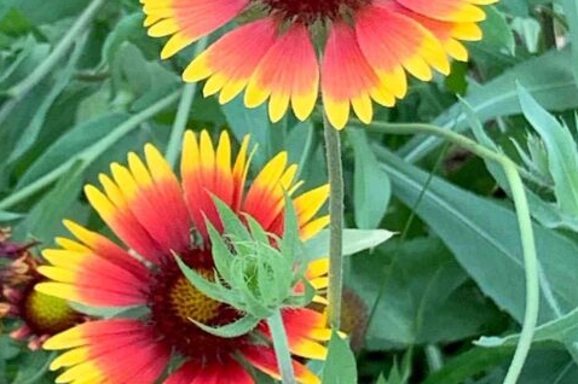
Prompt: I'm checking: the green leaf at pixel 487,239 further than 28 cm from the camera? Answer yes or no.
Response: yes

Prompt: what depth is the flower stem at pixel 335,220 at
Response: 27.6 cm

Prompt: Please report the distance between the lens and the surface at 556,71.
Response: 41.1 cm

Prompt: Which is closer to where the photo was taken from, the surface at 137,286 or the surface at 149,98?
Response: the surface at 137,286

Prompt: depth of the surface at 487,110
Response: 40.8 cm

Prompt: What is the direct line distance between the green leaf at pixel 487,239 and the flower stem at pixel 335,220?
Response: 13.2 cm

Prompt: How far is it from the surface at 556,71 over to the surface at 149,98?
Response: 9.5 cm

